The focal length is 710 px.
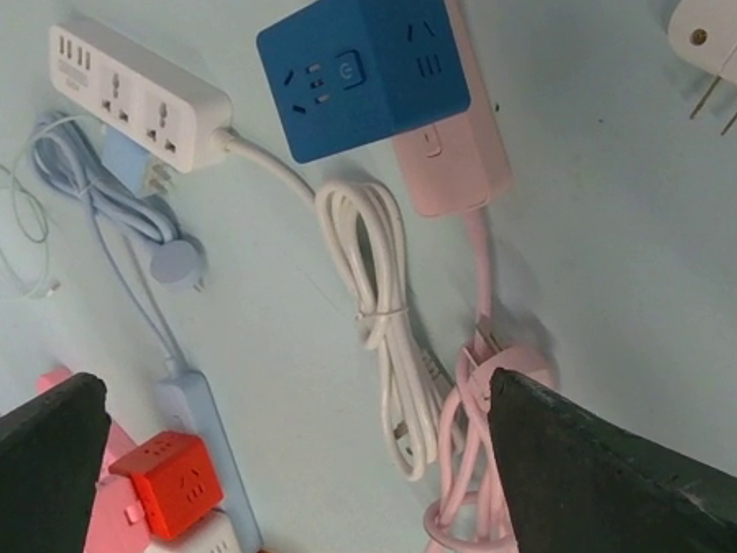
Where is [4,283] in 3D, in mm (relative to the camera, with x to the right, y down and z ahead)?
(-408, 7, 754)

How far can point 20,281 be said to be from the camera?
28.55 inches

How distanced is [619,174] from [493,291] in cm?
9.0

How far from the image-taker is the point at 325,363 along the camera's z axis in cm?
47.7

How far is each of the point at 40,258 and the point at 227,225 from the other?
0.978ft

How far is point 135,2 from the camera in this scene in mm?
466

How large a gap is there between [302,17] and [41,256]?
19.80 inches

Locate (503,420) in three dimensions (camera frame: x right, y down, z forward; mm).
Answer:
(26, 28, 141)

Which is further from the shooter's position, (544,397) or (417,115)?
(417,115)

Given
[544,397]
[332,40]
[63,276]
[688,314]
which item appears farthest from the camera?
[63,276]

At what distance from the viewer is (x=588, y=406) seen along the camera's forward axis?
0.37m

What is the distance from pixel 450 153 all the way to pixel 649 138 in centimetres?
8.3

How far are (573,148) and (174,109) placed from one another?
242mm

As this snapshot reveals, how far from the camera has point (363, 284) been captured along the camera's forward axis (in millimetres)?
393

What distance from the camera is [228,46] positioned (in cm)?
43.0

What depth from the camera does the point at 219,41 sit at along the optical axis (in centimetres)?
43.3

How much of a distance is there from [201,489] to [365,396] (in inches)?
7.18

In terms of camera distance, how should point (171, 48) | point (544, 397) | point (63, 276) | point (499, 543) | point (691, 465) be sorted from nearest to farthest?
1. point (691, 465)
2. point (544, 397)
3. point (499, 543)
4. point (171, 48)
5. point (63, 276)

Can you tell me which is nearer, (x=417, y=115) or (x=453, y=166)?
(x=417, y=115)

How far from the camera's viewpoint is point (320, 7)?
0.28 meters

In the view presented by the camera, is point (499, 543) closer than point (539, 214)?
No

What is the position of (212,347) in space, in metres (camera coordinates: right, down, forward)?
(-0.125, 0.056, 0.552)

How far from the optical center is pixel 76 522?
12.1 cm
